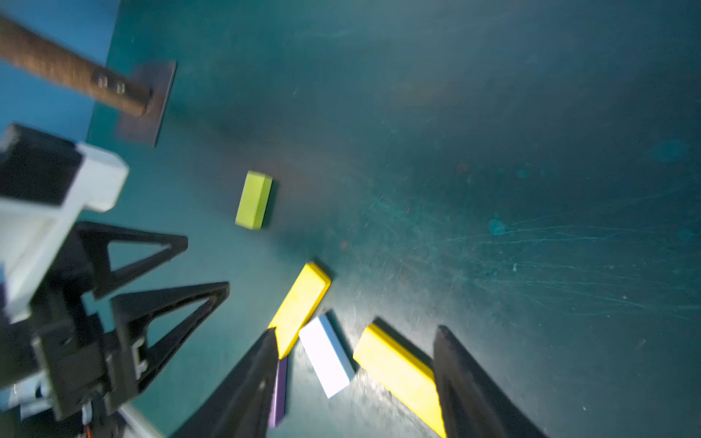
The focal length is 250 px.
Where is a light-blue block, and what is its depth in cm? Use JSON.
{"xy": [327, 356], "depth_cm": 24.1}
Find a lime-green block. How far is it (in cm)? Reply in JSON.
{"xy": [256, 186], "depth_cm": 29.6}
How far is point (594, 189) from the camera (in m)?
0.18
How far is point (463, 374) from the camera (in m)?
0.07
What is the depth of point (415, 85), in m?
0.25
